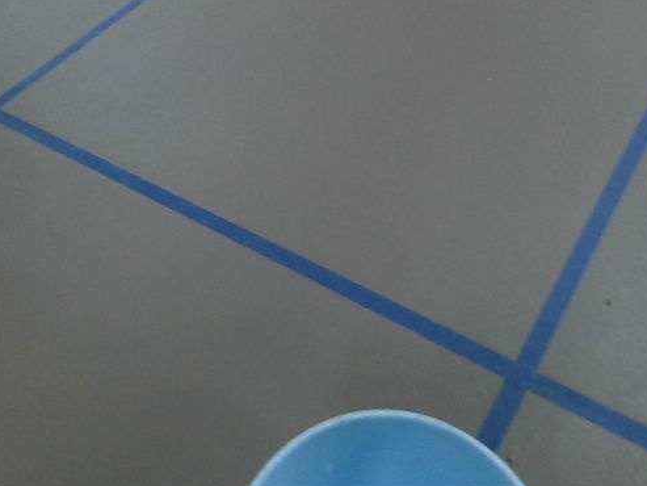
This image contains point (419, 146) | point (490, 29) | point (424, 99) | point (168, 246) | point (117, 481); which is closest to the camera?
point (117, 481)

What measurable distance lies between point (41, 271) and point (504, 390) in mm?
246

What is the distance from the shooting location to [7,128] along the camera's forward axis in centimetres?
40.2

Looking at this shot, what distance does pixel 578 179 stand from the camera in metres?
0.340

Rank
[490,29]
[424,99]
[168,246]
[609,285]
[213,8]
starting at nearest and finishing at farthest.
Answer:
1. [609,285]
2. [168,246]
3. [424,99]
4. [490,29]
5. [213,8]

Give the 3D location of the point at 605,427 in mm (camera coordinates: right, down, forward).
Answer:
(121, 79, 256)

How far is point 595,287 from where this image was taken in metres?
0.297

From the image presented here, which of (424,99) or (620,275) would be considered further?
(424,99)

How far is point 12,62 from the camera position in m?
0.446

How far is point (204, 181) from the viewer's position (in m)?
0.359

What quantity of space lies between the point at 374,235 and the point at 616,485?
0.162 meters

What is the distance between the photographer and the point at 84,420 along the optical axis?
27.4 cm

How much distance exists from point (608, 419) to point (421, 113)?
0.209 metres

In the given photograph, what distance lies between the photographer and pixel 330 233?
1.080 ft

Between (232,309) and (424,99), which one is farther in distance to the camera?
(424,99)

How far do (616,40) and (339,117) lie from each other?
198 mm

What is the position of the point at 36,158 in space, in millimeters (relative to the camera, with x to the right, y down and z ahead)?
(-179, -53, 382)

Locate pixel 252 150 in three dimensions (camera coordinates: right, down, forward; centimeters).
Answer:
(-4.3, -5.6, 37.2)

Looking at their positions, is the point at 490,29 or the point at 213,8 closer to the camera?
the point at 490,29

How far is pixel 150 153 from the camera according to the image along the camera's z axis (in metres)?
0.377

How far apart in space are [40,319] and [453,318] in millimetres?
208

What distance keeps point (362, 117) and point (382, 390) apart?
0.183 meters

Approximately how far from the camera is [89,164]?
374 millimetres
